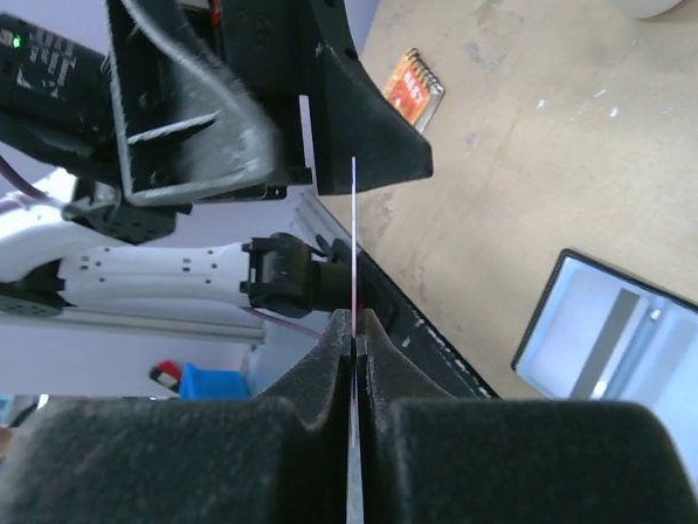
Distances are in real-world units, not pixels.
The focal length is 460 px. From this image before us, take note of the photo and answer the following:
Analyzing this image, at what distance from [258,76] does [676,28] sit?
0.27 meters

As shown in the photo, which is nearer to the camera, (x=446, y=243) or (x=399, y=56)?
(x=446, y=243)

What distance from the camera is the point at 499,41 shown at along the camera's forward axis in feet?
1.44

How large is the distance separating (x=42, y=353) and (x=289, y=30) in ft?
3.33

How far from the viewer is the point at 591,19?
1.146ft

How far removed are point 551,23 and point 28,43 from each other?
0.38 metres

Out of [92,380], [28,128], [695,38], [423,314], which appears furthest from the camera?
[92,380]

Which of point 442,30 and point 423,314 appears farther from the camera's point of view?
point 442,30

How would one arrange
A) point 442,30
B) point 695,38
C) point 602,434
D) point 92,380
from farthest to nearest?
point 92,380
point 442,30
point 695,38
point 602,434

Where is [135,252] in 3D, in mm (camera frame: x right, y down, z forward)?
(-230, -11, 497)

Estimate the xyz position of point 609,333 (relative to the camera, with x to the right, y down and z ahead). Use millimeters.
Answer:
(166, 46, 287)

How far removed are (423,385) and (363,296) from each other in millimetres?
497

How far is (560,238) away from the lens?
34.4cm

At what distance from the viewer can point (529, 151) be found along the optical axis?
1.261 feet

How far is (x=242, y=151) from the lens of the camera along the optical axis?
0.463 feet

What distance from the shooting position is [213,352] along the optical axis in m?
1.11

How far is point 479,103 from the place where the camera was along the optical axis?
450 mm

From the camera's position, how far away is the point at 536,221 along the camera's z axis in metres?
0.37

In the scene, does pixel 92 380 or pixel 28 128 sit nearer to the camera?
pixel 28 128

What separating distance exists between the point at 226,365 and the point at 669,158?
103.5cm

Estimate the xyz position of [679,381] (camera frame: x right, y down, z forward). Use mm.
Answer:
(185, 67, 248)

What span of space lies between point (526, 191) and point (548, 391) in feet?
0.53

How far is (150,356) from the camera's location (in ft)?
3.50
